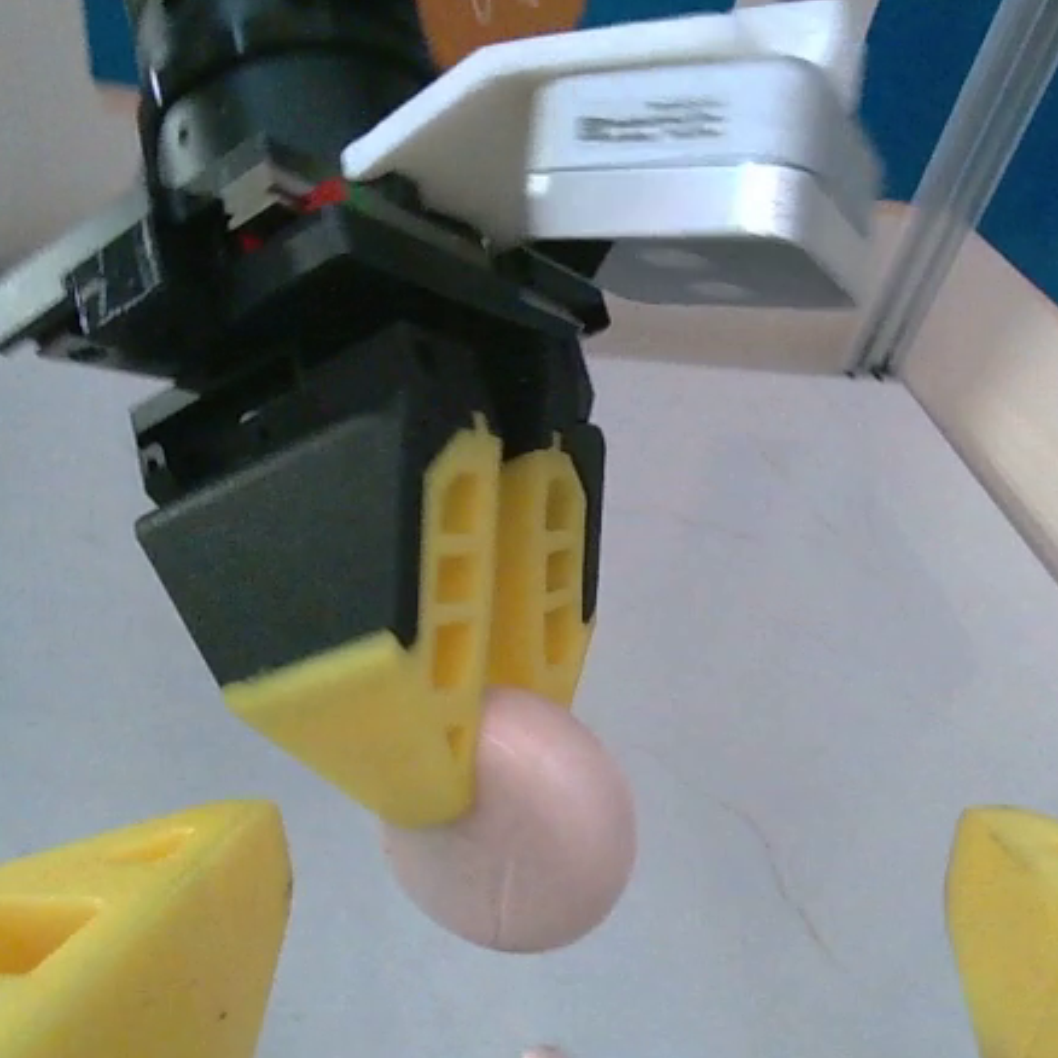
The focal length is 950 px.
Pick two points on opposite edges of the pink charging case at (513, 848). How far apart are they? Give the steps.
Real size ≈ 4.2 cm
Endpoints: (450, 930), (598, 742)
Apparent size = √((598 − 450)² + (930 − 742)²) = 239 px
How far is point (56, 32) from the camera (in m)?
0.570
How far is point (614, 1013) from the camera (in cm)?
36.4
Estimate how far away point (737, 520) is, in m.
0.622
